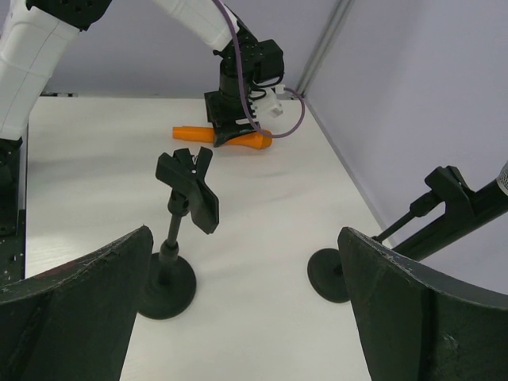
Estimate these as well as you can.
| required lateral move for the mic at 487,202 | right |
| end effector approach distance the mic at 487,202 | 13cm |
